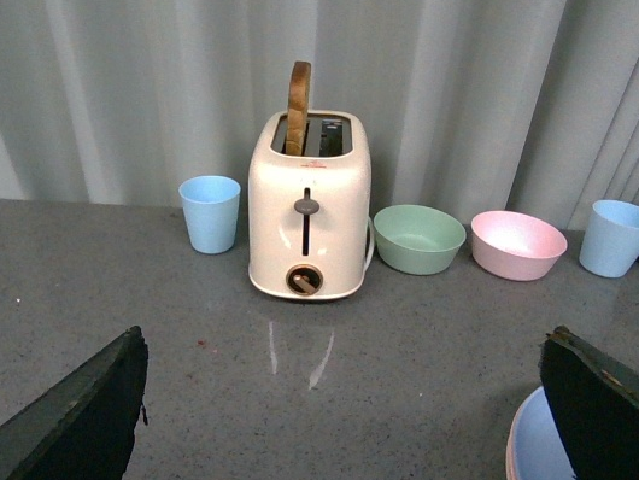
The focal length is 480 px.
Question: How far does the camera sit from pixel [306, 10]?
Answer: about 59.6 centimetres

Question: How far does the camera sit from pixel [456, 456]?
Answer: about 40.0 centimetres

Question: How far does the camera sit from pixel [254, 74]?
Answer: about 66.4 centimetres

Question: How far does the camera sit from pixel [69, 212]?
Answer: about 71.2 centimetres

Question: How far does the camera sit from pixel [241, 445]?
Answer: about 39.2 centimetres

Question: How far does the camera sit from pixel [521, 288]?
Answer: about 61.4 centimetres

Question: At what distance from the camera does pixel [314, 420] appear?
Answer: about 42.0 centimetres

